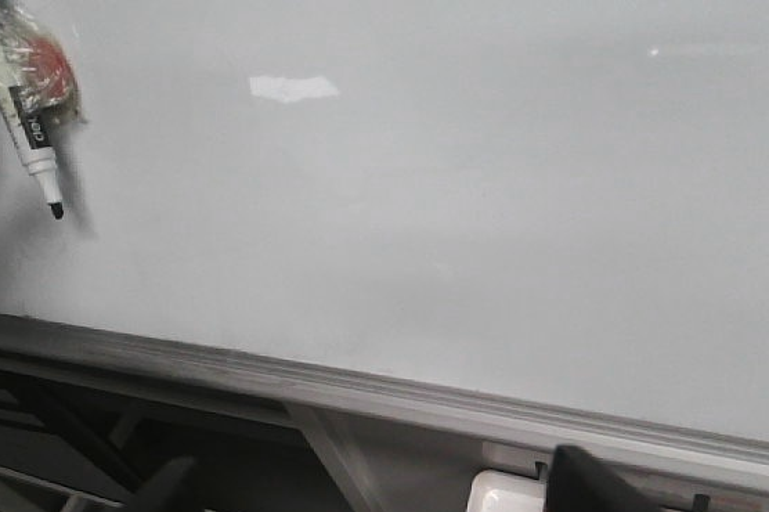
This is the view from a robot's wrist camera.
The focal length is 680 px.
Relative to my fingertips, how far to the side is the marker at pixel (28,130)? Best guess: 6.2 in to the left.
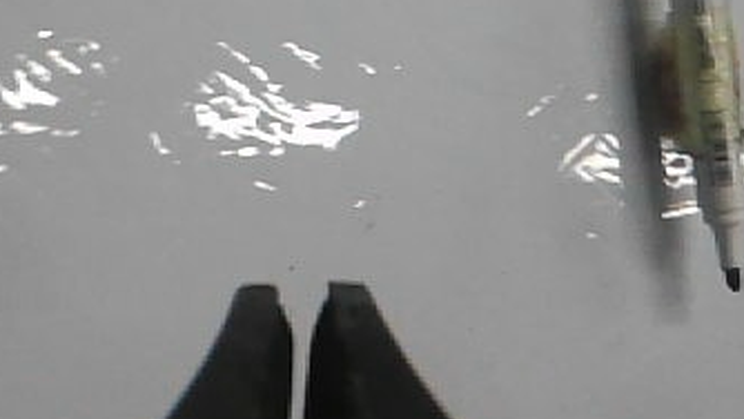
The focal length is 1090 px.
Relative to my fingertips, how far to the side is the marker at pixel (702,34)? Best guess: 4.8 in to the right.
